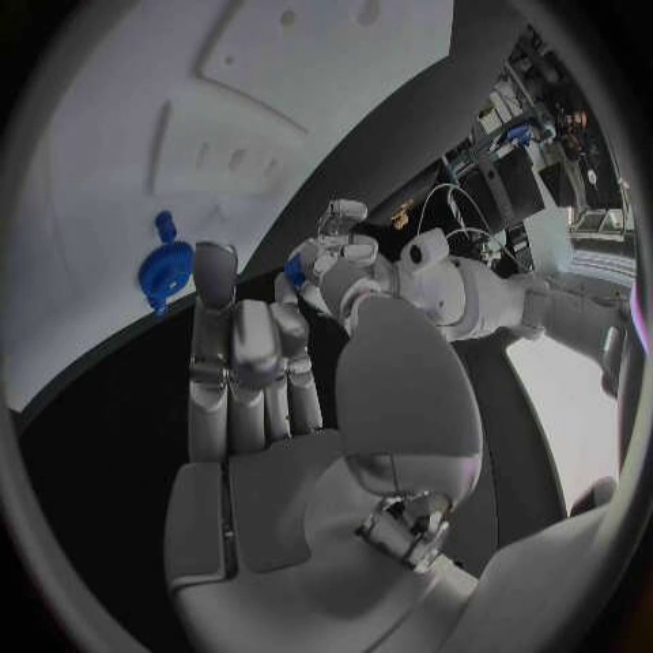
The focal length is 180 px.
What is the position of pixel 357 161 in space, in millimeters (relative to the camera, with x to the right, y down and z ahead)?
(52, -194, 225)

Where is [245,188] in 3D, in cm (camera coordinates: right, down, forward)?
(-6.8, -9.8, 13.8)

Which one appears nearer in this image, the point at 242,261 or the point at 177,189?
the point at 177,189

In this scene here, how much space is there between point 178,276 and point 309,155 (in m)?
0.16

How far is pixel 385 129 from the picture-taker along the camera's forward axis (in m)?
0.18

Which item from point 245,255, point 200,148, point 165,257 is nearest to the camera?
point 200,148

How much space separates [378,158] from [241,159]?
0.24m

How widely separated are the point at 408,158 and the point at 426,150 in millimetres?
59

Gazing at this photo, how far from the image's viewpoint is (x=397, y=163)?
0.31 m

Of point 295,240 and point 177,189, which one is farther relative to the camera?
point 295,240

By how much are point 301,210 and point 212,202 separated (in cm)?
17.0

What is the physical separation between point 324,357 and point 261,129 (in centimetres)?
107.0

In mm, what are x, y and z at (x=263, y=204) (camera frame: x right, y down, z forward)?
(-67, -112, 188)

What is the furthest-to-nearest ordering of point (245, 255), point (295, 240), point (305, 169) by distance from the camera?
point (295, 240)
point (245, 255)
point (305, 169)

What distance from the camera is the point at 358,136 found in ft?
0.57

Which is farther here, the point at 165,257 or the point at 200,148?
the point at 165,257

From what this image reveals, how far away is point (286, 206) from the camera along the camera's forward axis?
0.23m

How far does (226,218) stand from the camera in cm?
16.1

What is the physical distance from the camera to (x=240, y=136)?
0.09 metres

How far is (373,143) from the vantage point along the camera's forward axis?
0.658ft

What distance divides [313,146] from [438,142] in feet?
1.17

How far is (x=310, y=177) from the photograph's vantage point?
0.20m

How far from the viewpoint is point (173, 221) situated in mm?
109
